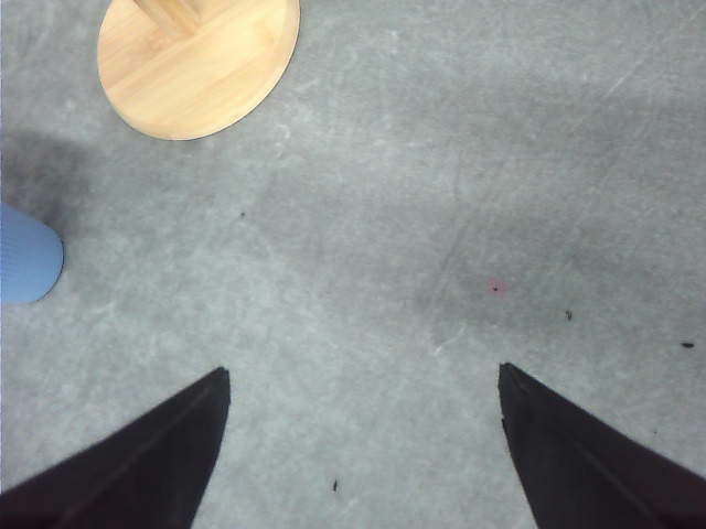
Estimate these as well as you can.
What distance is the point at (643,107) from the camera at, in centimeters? 26.0 cm
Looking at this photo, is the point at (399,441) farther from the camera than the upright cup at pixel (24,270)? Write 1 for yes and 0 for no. 0
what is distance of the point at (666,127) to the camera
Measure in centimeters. 25.6 cm
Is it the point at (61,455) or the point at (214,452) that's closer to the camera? the point at (214,452)
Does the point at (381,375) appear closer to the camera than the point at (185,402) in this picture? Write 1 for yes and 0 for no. 0
